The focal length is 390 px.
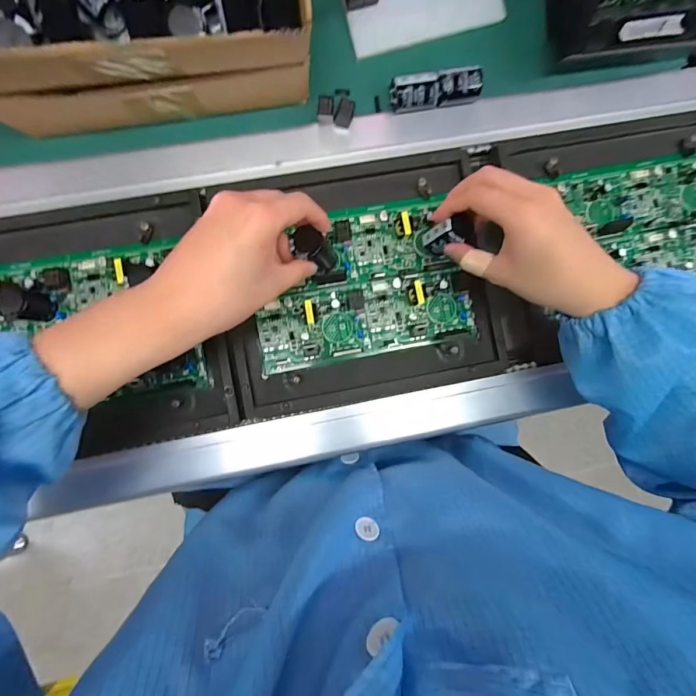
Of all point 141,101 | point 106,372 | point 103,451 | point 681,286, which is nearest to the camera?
point 106,372

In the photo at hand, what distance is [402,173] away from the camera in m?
0.402

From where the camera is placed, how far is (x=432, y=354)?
0.401 m

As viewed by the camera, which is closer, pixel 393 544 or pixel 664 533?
pixel 664 533

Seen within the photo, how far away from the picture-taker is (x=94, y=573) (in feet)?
3.411

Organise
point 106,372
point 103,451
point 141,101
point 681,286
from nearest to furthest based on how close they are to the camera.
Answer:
1. point 106,372
2. point 681,286
3. point 141,101
4. point 103,451

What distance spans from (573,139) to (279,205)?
0.347 meters

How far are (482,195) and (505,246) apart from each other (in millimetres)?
43

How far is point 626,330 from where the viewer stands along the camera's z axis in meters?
0.277

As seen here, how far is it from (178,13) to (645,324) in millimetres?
392

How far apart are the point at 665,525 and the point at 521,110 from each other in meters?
0.403

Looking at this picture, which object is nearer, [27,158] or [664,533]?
[664,533]

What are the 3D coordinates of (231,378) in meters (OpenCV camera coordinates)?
(-0.112, 0.030, 0.374)

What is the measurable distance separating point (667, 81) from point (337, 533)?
570mm

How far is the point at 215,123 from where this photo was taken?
41.0 centimetres

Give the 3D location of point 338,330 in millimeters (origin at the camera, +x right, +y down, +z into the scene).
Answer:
(-9, -18, 392)

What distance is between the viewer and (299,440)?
0.718m

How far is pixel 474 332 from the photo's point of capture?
0.399m

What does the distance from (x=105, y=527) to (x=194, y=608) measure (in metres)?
1.068

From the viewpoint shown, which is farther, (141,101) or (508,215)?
(141,101)

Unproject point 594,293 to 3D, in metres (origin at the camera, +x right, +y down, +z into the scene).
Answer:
(0.182, -0.040, 0.286)

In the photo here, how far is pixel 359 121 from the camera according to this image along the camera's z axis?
1.312ft

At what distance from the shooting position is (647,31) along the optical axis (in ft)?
1.204
